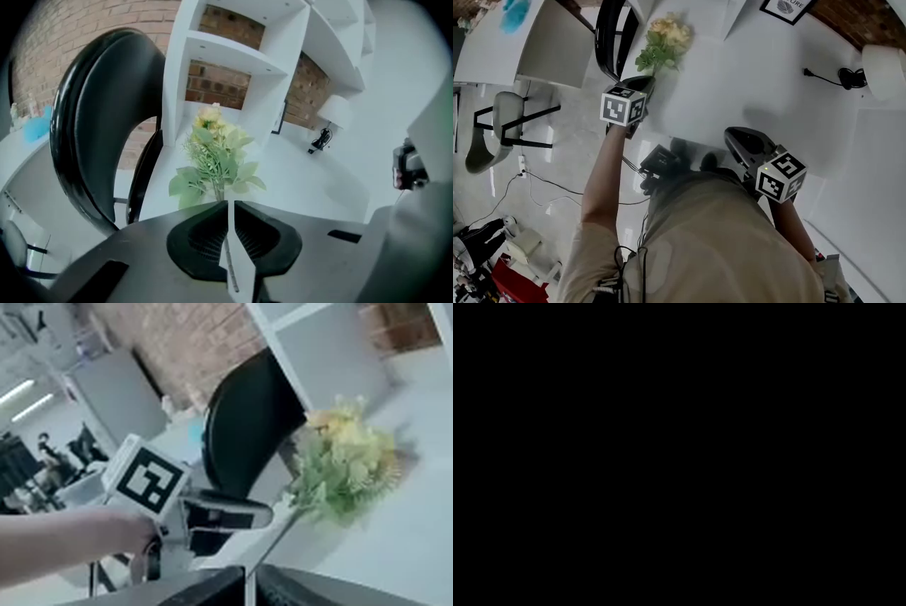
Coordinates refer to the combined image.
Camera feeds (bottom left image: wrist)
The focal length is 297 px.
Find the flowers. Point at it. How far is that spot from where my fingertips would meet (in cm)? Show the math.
Where the fingertips would meet: at (231, 564), depth ≈ 10.7 cm
Flowers: at (347, 458), depth ≈ 37.2 cm
Forward = object depth − fingertip depth = 37.2 − 10.7 = 26.5 cm
Right of the fingertips ≈ 13.1 cm
Down from the fingertips ≈ -0.8 cm
Straight-line distance = √(forward² + right² + down²) = √(26.5² + 13.1² + (-0.8)²) = 29.6 cm
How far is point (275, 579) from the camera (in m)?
0.093
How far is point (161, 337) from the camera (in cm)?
172.5
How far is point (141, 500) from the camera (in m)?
0.281
